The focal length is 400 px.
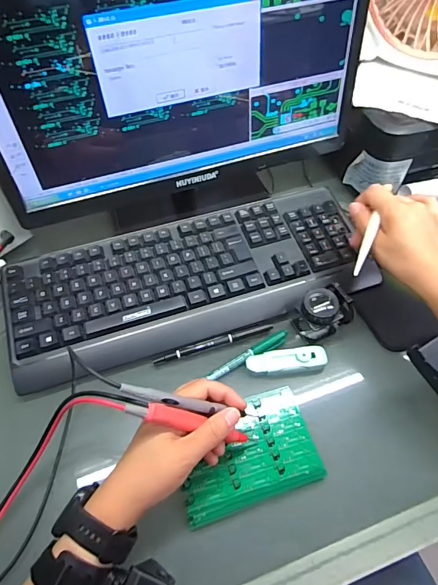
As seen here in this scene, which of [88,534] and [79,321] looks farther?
[79,321]

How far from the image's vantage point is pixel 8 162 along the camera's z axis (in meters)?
0.430

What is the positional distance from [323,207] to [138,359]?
31.3 cm

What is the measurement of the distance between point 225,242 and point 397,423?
278mm

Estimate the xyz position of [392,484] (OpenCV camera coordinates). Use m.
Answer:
(0.164, 0.181, 0.379)

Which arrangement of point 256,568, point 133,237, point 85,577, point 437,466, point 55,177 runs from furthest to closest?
1. point 55,177
2. point 133,237
3. point 437,466
4. point 256,568
5. point 85,577

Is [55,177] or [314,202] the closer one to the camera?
[314,202]

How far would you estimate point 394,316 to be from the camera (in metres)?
0.481

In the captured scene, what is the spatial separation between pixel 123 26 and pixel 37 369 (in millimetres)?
351

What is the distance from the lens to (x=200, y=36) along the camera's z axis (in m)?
0.412

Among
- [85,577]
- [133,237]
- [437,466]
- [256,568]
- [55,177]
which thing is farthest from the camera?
[55,177]

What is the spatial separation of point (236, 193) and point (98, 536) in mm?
477

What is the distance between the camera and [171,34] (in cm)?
40.2

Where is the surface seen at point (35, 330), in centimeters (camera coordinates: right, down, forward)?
(-20.1, 4.1, 43.9)

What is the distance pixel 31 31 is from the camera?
360 millimetres

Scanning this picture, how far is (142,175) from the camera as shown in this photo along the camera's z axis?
0.491m

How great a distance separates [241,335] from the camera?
466 mm

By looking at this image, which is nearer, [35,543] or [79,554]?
[79,554]

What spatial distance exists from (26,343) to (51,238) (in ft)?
0.634

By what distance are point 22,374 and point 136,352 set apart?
0.391ft

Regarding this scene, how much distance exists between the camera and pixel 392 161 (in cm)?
55.3

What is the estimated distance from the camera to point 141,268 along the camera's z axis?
480mm

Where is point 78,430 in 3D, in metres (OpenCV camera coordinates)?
(-0.143, 0.140, 0.407)
